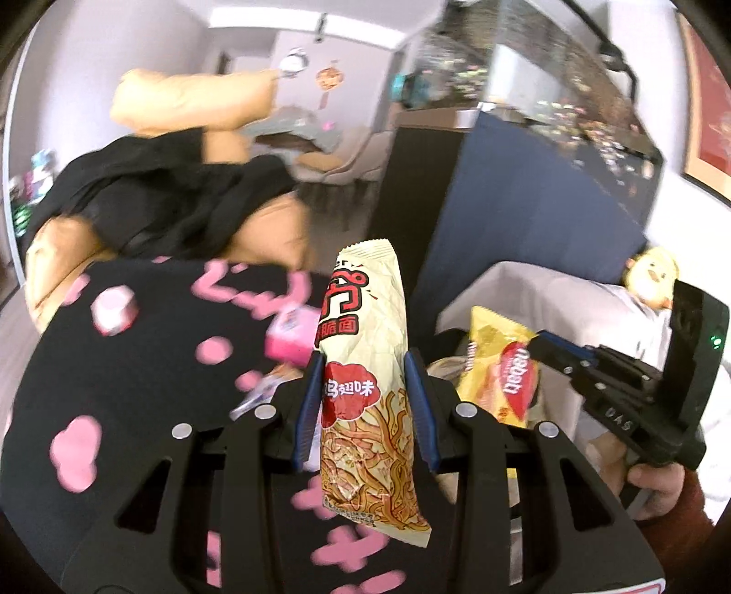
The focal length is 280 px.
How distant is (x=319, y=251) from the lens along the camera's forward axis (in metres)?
1.984

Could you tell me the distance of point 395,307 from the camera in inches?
5.15

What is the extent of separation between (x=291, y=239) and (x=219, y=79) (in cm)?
78.7

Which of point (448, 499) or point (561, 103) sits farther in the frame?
point (561, 103)

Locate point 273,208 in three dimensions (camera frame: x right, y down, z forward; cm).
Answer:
(-19.2, -17.9, 56.2)

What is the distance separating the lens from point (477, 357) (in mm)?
183

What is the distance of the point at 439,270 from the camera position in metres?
0.541

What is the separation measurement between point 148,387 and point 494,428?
34.4 cm

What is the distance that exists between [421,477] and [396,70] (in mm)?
4418

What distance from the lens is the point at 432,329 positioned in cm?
62.4

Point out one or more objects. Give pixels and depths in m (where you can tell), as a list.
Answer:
- cream noodle packet (366, 366): 0.105 m
- pink box (293, 336): 0.341 m
- small pink-and-white cup (114, 311)

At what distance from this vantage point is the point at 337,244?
217.8 centimetres

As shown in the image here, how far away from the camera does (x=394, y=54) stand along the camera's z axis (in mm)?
3132

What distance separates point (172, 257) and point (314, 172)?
177.8cm

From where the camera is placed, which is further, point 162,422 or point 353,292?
point 162,422

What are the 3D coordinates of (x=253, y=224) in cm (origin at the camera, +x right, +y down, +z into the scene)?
(-23.3, -14.5, 55.7)

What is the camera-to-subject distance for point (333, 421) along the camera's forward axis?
0.305 feet

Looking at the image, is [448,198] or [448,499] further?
[448,198]
